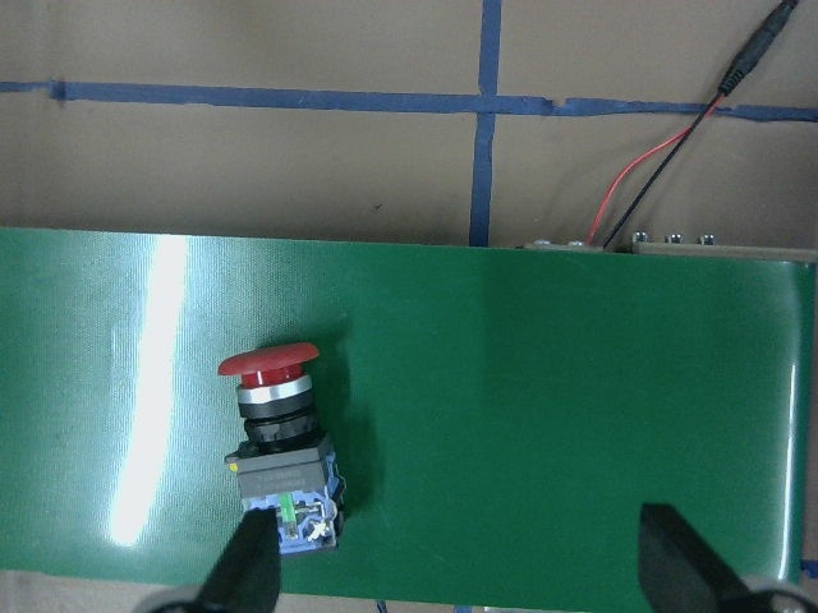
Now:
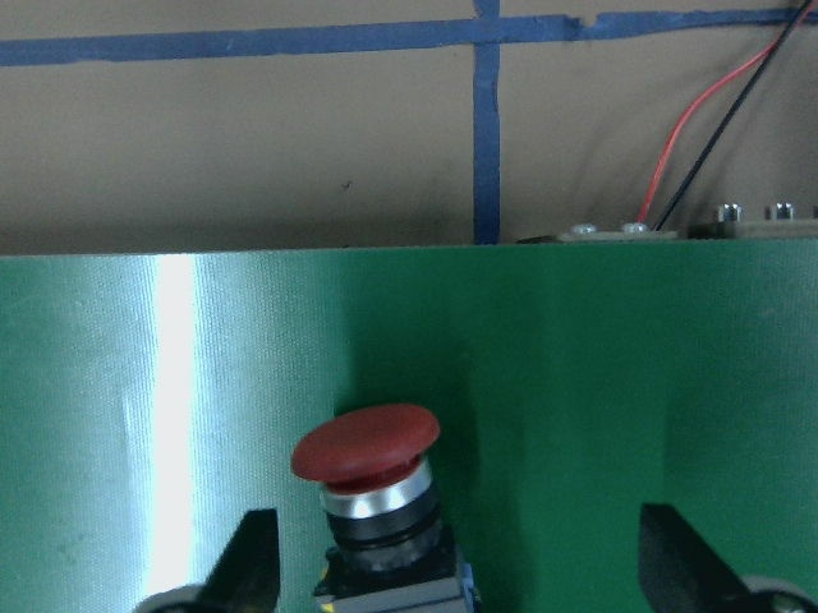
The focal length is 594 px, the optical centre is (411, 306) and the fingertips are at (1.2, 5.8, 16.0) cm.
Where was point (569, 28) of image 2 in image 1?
[545, 107]
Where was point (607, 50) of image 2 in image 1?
[572, 124]
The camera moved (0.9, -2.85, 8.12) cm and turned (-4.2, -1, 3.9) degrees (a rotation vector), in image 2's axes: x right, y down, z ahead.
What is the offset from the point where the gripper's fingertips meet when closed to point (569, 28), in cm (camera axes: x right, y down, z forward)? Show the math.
Same point in image 1: (545, 107)
Lens distortion: small
Without the rotation = (545, 107) rotated by (4.2, 1, -3.9) degrees = (544, 47)
Disparity in x = 544 − 569 = -25 px
Pixels from centre = 544 − 411 = 133 px
Depth = (focal length × move right − pixels from centre × move ahead) / disparity = (594 × 0.9 − 133 × 8.12) / (-25) = (534.6 − 1079.96) / (-25) = -545.36 / (-25) = 21.8 cm
Right of the camera = (x − centre x) × depth / focal length = (569 − 411) × 21.8 / 594 = 5.8 cm
Down from the camera = (y − centre y) × depth / focal length = (28 − 306) × 21.8 / 594 = -10.2 cm
Offset = (right, down, depth) − fingertips = (5.8, -10.2, 21.8) − (1.2, 5.8, 16.0) = (4.6, -16.0, 5.8) cm
Would closing now pinch that exact spot? no
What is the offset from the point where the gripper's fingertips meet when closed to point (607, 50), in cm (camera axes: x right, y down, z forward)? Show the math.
Same point in image 1: (572, 124)
Lens distortion: small
Without the rotation = (572, 124) rotated by (4.2, 1, -3.9) degrees = (573, 63)
Disparity in x = 573 − 607 = -34 px
Pixels from centre = 573 − 411 = 162 px
Depth = (focal length × move right − pixels from centre × move ahead) / disparity = (594 × 0.9 − 162 × 8.12) / (-34) = (534.6 − 1315.44) / (-34) = -780.84 / (-34) = 23.0 cm
Right of the camera = (x − centre x) × depth / focal length = (607 − 411) × 23.0 / 594 = 7.6 cm
Down from the camera = (y − centre y) × depth / focal length = (50 − 306) × 23.0 / 594 = -9.9 cm
Offset = (right, down, depth) − fingertips = (7.6, -9.9, 23.0) − (1.2, 5.8, 16.0) = (6.4, -15.7, 7.0) cm
Would closing now pinch that exact spot? no
